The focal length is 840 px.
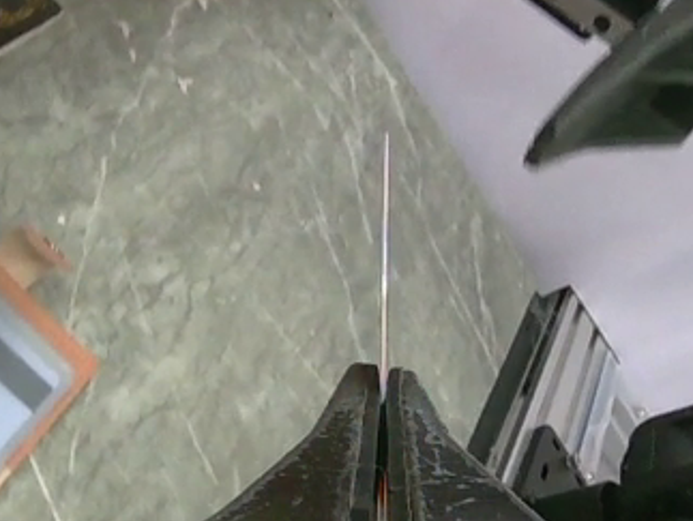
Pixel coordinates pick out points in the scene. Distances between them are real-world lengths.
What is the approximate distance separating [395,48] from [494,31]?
82 mm

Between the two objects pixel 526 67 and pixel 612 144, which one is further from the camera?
pixel 526 67

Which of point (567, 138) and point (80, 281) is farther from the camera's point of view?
point (80, 281)

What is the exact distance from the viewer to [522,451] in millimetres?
589

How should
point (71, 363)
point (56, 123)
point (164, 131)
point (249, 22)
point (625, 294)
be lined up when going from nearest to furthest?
point (71, 363) → point (56, 123) → point (164, 131) → point (249, 22) → point (625, 294)

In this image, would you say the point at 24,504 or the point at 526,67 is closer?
the point at 24,504

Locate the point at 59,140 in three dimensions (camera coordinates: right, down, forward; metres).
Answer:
(-0.128, -0.053, 0.383)

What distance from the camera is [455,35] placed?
70.4 cm

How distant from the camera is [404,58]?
0.70 meters

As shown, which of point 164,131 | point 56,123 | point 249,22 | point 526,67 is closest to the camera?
point 56,123

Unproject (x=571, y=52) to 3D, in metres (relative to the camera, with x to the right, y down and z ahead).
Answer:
(0.182, -0.167, 0.671)

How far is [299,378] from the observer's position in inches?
17.31

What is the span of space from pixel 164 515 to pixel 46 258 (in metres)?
0.11

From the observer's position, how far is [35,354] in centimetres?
31.9

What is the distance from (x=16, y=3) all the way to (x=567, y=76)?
445 millimetres

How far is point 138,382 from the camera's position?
36.2cm

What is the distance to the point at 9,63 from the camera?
38.1cm

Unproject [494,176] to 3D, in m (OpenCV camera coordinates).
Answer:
(0.132, -0.074, 0.745)

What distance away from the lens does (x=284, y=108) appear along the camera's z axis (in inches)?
20.94

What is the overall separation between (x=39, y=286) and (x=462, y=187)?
1.347 ft

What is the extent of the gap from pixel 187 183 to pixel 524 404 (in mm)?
317

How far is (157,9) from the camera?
18.70 inches

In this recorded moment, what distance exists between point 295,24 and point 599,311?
39.2cm
